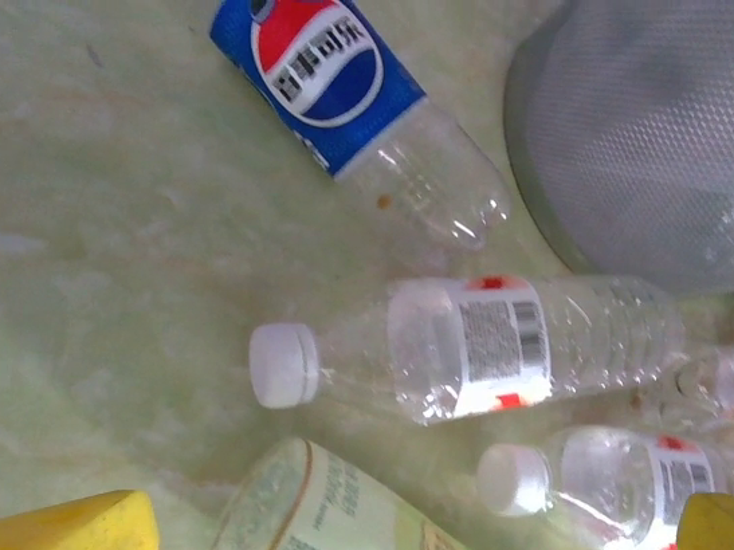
If the gripper needs to retreat from the round white cap at [282, 349], does it go left or right from the camera's viewpoint? right
Suppose the round white cap at [282, 349] is slid to the left in the camera's view while the gripper stays still. Relative to the gripper, is the round white cap at [282, 349] moving away from it or toward it? away from it
